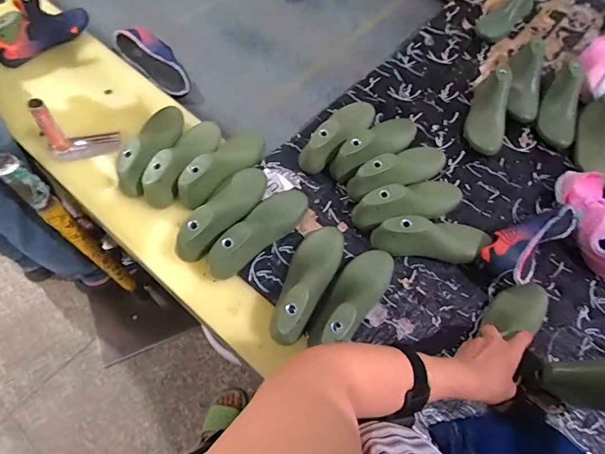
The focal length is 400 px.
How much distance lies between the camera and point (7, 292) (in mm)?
1356

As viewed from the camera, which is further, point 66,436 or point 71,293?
point 71,293

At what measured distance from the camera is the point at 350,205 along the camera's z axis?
28.57 inches

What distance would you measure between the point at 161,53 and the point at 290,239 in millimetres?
564

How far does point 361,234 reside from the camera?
0.709 metres

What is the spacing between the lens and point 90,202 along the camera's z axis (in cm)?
69.5

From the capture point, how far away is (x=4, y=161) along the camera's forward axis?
0.681 metres

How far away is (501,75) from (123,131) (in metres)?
0.814

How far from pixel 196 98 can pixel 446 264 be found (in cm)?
64.2

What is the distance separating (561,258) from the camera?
0.730m

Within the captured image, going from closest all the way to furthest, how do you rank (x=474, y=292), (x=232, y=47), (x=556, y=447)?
1. (x=556, y=447)
2. (x=474, y=292)
3. (x=232, y=47)

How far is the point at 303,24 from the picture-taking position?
45.93 inches

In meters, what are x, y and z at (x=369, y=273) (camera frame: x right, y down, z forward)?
(0.103, 0.071, 0.608)

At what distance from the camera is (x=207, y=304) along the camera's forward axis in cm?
64.0

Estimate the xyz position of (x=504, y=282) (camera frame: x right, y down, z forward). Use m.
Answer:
(0.346, 0.095, 0.677)

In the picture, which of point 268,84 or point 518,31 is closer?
point 268,84

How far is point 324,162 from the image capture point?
72.3 cm

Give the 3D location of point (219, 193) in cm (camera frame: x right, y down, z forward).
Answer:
(-14.1, -5.7, 67.9)

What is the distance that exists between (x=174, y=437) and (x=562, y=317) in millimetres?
1093

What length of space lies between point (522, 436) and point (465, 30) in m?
0.945

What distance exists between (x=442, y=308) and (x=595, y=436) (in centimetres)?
27.8

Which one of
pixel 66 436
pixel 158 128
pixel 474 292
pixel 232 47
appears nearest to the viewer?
pixel 474 292

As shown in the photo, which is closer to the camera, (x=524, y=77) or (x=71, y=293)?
(x=524, y=77)
